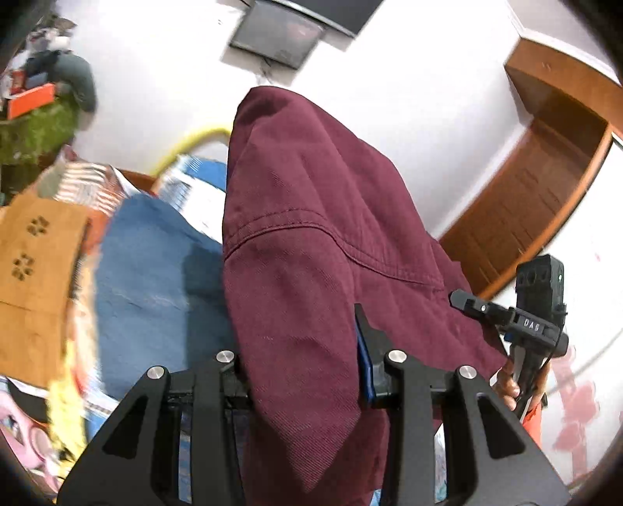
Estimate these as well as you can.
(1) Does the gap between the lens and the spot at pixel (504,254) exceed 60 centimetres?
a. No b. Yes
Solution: b
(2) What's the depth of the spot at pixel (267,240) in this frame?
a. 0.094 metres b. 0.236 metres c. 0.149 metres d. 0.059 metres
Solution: a
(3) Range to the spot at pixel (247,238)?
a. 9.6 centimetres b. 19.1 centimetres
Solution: a
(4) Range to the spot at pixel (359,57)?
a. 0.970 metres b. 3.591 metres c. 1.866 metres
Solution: a
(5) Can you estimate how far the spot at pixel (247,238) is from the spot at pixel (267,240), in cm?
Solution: 0.9 centimetres
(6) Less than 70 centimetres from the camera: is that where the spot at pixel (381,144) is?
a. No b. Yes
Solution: a
